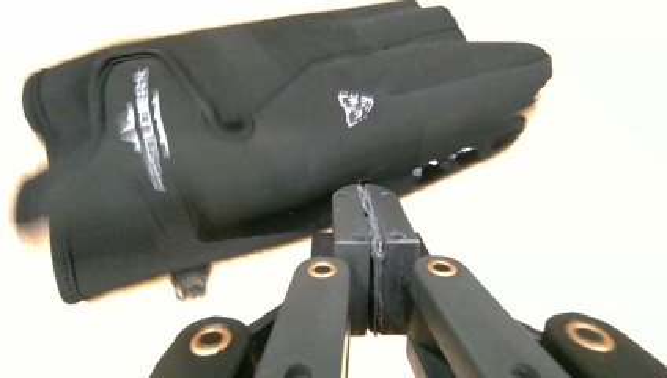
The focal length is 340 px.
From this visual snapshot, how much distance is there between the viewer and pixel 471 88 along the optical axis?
0.495 ft

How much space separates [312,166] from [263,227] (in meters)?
0.031

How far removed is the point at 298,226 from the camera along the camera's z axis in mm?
134

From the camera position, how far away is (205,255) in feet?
0.411

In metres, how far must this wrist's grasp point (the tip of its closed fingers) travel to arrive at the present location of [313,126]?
0.034

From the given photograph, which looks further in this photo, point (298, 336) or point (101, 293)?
point (101, 293)

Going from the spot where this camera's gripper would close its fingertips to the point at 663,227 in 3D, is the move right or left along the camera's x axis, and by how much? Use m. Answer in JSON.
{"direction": "right", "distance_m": 0.135}

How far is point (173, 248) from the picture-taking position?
0.120m

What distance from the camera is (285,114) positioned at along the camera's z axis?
4.75 inches

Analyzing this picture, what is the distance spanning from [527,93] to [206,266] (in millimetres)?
164

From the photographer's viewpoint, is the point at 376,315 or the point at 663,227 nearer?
the point at 376,315

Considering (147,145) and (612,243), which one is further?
(612,243)

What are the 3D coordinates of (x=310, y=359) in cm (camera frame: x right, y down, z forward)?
(-0.3, 2.4, 4.7)

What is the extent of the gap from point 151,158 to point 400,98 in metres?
0.093

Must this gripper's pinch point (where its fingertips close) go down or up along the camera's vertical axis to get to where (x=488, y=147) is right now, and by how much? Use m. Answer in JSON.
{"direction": "up", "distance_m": 0.027}

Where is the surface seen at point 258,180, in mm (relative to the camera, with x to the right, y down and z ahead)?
(-26, -3, 118)

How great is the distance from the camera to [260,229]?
13.1cm

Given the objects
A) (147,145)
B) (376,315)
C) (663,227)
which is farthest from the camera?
(663,227)

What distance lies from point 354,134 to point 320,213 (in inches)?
1.35

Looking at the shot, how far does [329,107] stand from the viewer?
0.414 feet

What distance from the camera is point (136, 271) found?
118 millimetres

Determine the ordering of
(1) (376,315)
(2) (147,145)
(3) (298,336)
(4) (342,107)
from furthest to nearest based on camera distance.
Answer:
(4) (342,107), (2) (147,145), (1) (376,315), (3) (298,336)

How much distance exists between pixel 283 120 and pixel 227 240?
4.9cm

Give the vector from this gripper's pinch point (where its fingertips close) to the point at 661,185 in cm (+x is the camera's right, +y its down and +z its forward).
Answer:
(14.4, -0.8, 4.6)

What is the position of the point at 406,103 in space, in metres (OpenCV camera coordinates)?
(0.030, -0.034, 0.138)

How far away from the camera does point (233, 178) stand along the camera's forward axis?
0.114m

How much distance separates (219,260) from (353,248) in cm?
7.1
